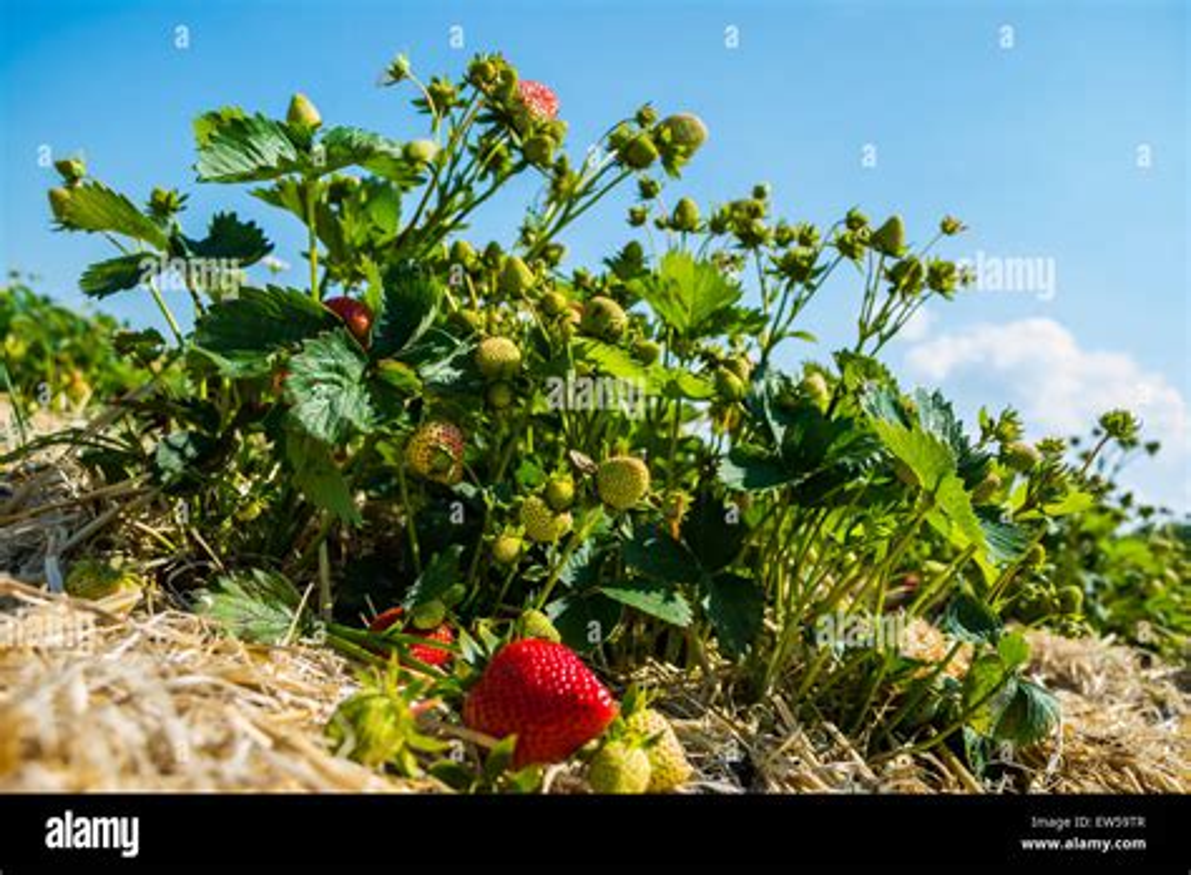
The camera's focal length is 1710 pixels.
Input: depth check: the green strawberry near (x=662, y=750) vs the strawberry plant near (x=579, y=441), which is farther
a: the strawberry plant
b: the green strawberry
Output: a
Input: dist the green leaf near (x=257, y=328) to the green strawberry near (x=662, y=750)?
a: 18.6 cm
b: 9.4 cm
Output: a
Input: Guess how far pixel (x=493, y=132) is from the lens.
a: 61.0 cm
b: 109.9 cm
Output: a
